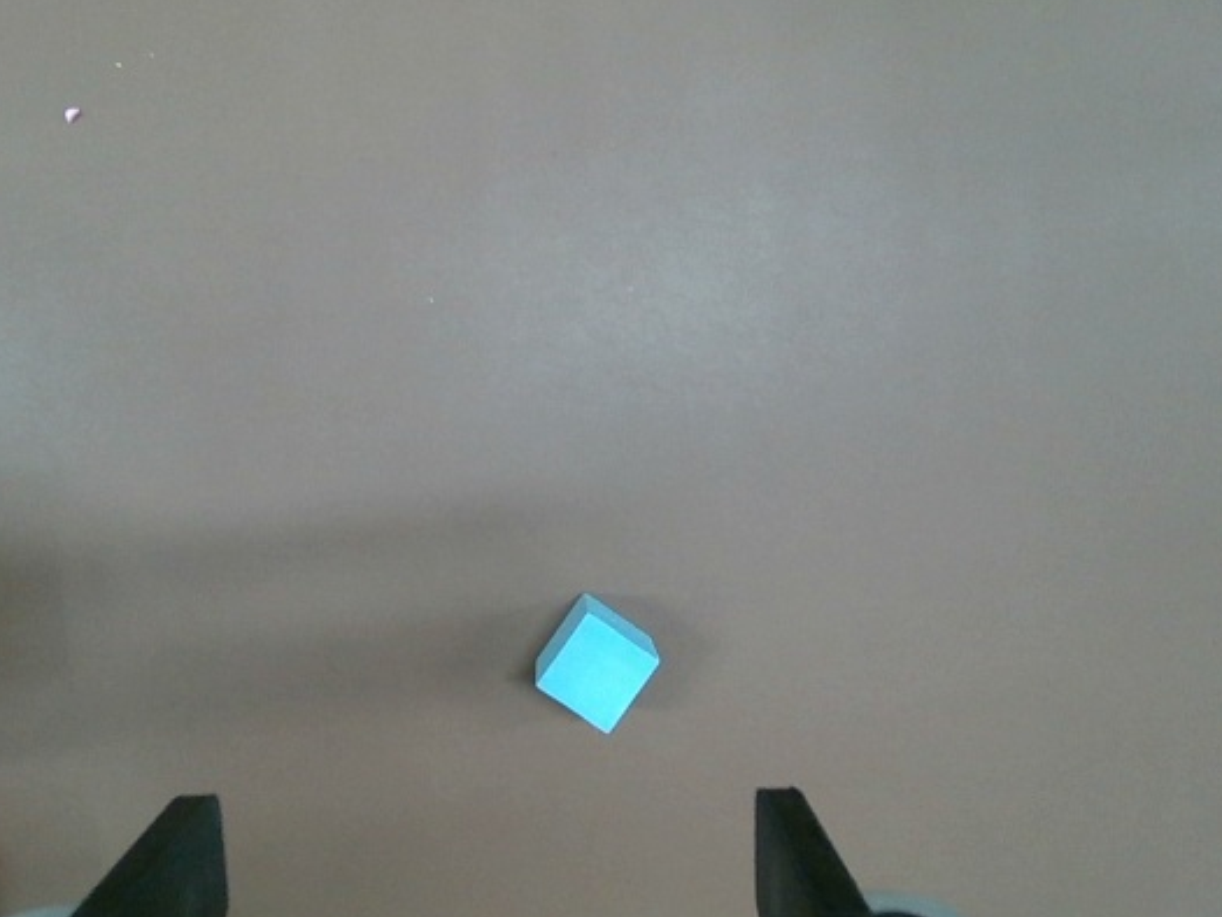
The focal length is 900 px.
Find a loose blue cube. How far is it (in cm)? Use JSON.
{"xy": [597, 662], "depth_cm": 59.0}
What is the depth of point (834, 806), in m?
0.663
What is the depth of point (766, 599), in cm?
64.6
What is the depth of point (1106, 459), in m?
0.640
